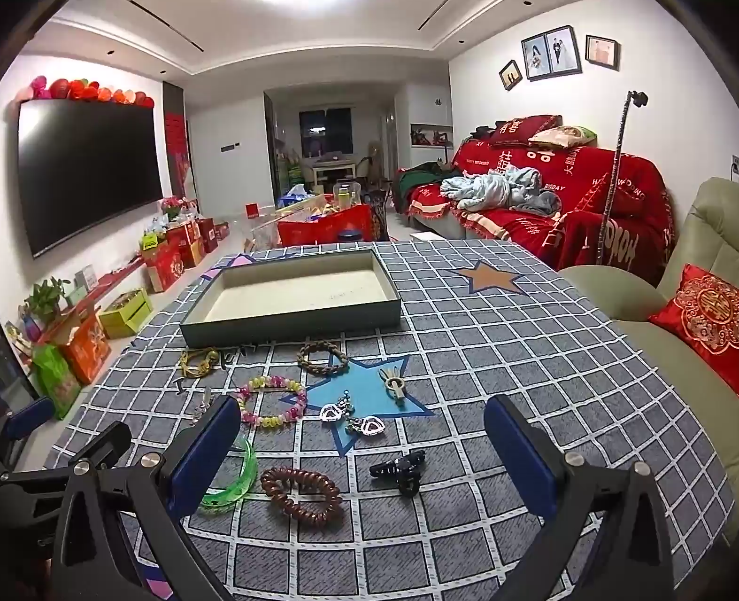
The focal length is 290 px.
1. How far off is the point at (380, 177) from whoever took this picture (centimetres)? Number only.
571.4
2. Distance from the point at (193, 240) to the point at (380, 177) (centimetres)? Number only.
434.0
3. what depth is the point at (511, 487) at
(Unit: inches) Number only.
6.3
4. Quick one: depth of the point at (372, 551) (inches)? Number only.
5.1
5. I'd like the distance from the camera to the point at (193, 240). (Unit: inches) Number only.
93.0
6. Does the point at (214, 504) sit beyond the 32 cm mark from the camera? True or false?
false
